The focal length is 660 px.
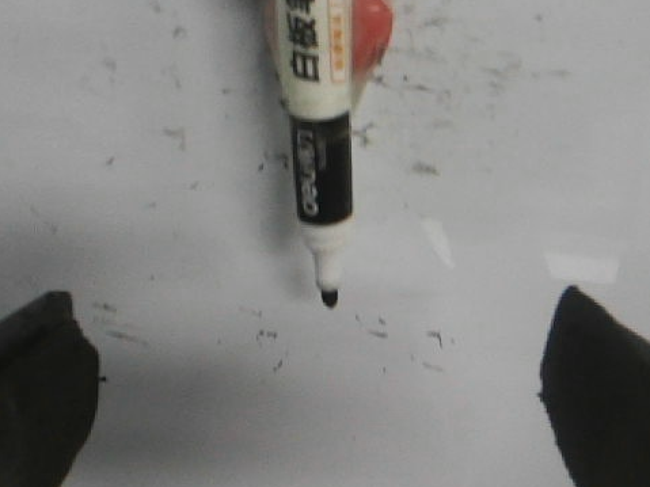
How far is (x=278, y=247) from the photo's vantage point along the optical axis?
0.662ft

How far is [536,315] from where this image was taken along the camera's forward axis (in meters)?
0.222

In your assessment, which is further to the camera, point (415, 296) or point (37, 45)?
point (415, 296)

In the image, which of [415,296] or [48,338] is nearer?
[48,338]

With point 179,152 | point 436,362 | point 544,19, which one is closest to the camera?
point 544,19

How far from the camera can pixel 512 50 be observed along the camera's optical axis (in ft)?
0.544

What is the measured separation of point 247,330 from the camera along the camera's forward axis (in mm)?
224

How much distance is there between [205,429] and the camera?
0.263 meters

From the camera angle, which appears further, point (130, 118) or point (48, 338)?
point (130, 118)

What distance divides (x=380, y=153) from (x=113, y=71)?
74mm

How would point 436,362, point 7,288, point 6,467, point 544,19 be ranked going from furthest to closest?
point 436,362 → point 7,288 → point 544,19 → point 6,467

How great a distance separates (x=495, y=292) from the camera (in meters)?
0.217

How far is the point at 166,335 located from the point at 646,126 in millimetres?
160

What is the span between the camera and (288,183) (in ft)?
0.618

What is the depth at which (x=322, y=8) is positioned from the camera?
0.438 feet

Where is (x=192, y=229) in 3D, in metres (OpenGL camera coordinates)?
(-0.040, 0.004, -0.199)

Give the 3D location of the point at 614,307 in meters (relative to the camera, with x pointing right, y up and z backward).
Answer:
(0.093, -0.020, -0.218)

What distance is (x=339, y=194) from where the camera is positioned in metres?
0.158

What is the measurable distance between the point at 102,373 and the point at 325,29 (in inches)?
6.08

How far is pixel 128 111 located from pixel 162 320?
0.244ft

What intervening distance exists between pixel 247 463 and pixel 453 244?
0.134 metres

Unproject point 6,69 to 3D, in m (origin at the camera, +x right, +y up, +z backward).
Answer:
(-0.083, 0.045, -0.171)

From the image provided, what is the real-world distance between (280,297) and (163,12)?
0.314 feet
